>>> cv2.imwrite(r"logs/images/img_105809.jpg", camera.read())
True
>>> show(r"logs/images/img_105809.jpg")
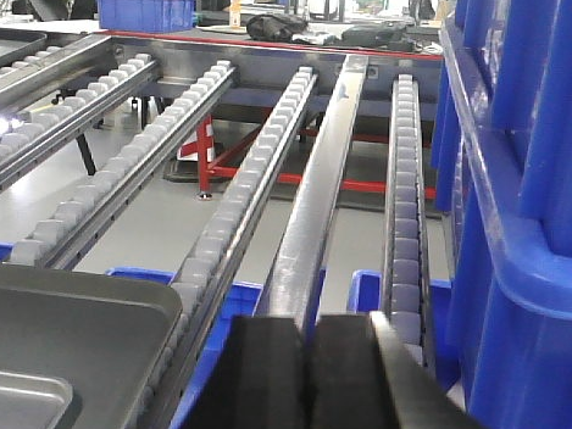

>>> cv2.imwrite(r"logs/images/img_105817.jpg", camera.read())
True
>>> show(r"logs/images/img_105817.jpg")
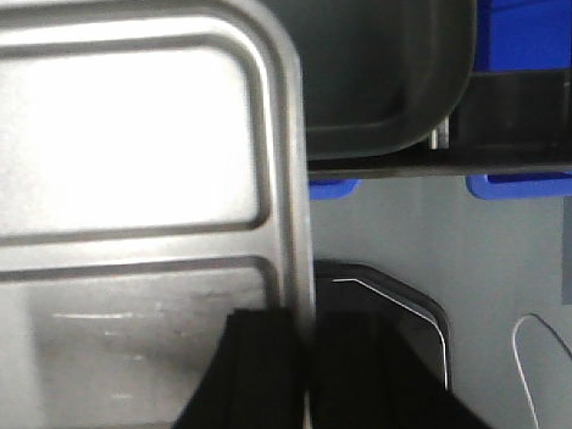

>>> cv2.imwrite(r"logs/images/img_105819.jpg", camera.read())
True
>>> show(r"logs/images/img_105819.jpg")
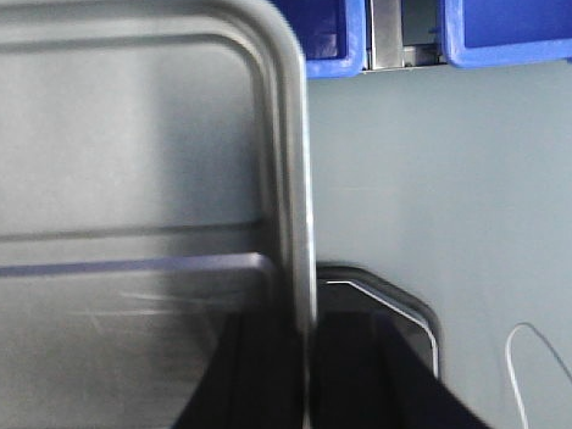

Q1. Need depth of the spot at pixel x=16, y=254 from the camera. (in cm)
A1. 12.1 cm

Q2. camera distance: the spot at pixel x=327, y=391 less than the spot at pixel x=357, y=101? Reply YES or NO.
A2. YES

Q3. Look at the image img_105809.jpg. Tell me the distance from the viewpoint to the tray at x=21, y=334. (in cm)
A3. 40.0 cm

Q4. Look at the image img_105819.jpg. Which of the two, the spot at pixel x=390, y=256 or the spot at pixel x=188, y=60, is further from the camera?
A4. The spot at pixel x=390, y=256

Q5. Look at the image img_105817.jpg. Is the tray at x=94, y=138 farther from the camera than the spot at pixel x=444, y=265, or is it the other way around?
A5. The spot at pixel x=444, y=265

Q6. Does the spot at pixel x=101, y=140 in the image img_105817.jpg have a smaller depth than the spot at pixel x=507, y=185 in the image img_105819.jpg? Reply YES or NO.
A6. YES

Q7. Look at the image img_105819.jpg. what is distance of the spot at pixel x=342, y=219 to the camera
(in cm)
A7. 103.7 cm

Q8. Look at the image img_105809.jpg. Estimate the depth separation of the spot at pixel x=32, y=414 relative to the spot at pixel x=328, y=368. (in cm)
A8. 24.5 cm

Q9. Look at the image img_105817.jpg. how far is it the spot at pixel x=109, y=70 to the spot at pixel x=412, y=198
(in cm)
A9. 90.2 cm

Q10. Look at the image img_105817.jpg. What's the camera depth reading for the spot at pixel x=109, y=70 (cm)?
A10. 11.3 cm

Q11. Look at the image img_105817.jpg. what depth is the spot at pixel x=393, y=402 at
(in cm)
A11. 8.8 cm

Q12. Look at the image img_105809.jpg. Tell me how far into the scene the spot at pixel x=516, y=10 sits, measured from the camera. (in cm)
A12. 30.5 cm

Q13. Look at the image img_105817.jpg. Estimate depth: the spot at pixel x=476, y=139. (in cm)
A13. 24.3 cm

